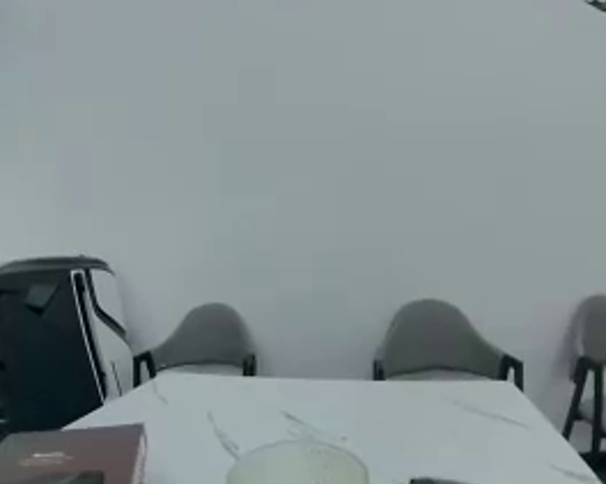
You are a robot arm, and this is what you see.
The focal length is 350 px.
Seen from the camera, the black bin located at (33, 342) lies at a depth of 38.0 inches.
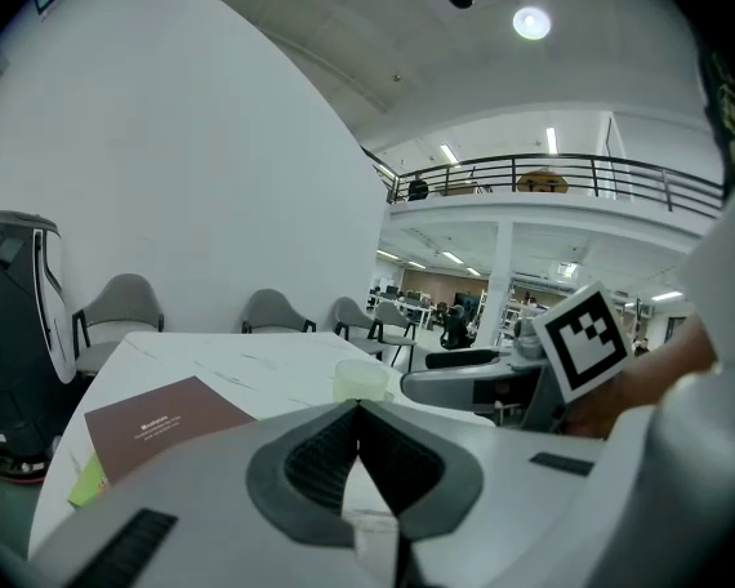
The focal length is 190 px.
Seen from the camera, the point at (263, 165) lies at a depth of 44.8 inches.
